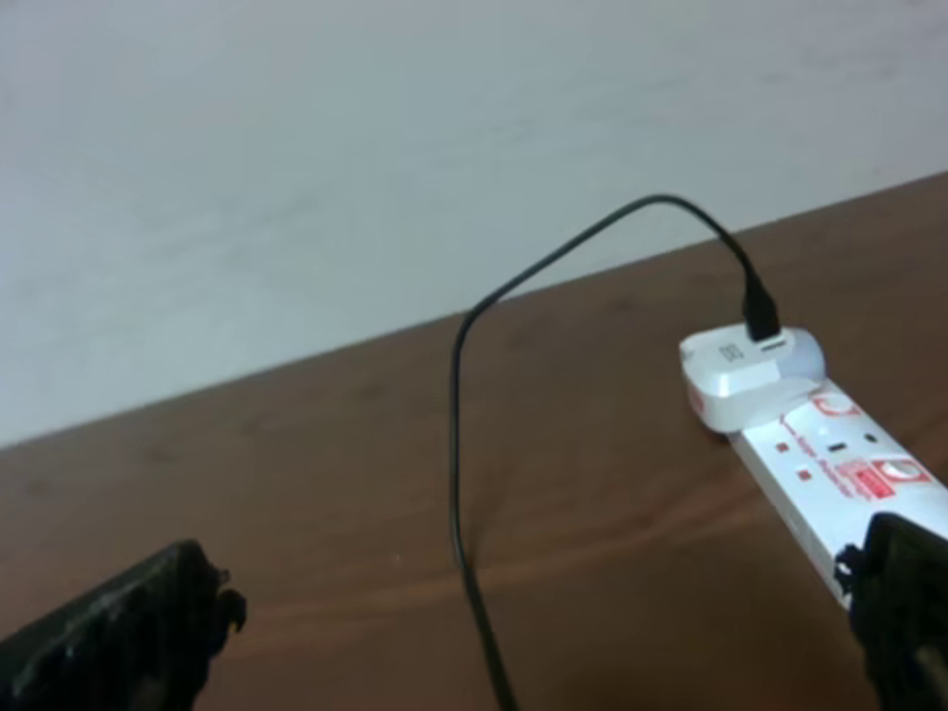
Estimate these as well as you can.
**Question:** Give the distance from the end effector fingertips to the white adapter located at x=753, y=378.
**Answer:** 26.1 cm.

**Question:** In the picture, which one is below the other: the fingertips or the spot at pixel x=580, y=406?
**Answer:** The fingertips.

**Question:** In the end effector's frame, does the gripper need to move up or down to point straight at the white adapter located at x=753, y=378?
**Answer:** Down.

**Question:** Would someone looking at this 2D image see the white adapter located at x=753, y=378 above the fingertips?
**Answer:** Yes.

